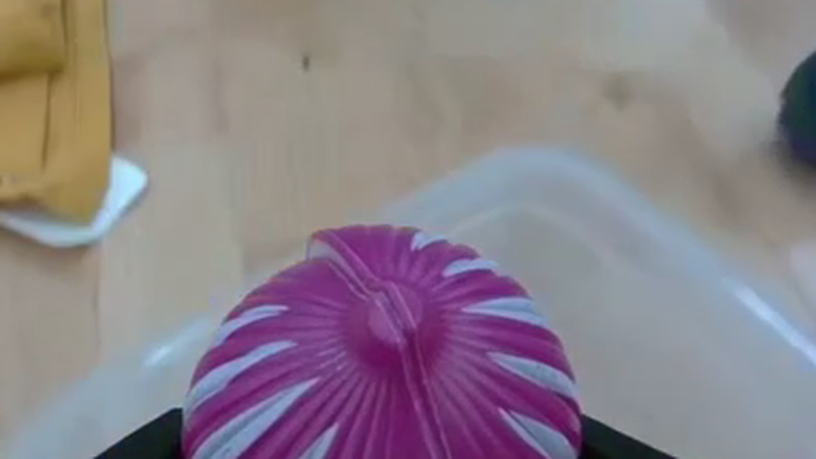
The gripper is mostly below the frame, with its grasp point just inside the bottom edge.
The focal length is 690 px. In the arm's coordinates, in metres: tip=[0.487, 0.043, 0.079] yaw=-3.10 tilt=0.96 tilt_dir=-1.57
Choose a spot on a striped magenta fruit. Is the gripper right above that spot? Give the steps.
Striped magenta fruit: pixel (385, 425)
Going straight down, the gripper lands at: (381, 447)
Gap right in the picture ≈ -0.003 m
Gap up in the picture ≈ -0.011 m (measured in the arm's xy plane; from this camera angle, the point appears above the landing spot)
Picture right, in the arm's axes = (cos(yaw), sin(yaw)) = (cos(-3.10), sin(-3.10)) = (-0.999, -0.042)
Picture up, in the arm's axes = (-sin(yaw), cos(yaw)) = (0.042, -0.999)
Move = gap right × picture right + gap up × picture up = -0.003 × (-0.999, -0.042) + (-0.011) × (0.042, -0.999) = (0.003, 0.011) m
Target = tip + move = (0.487, 0.043) + (0.003, 0.011) = (0.490, 0.054) m
Length of the move = √(0.003² + 0.011²) = 0.011 m
Lined up (within 0.02 m)? 0.011 < 0.02, so yes
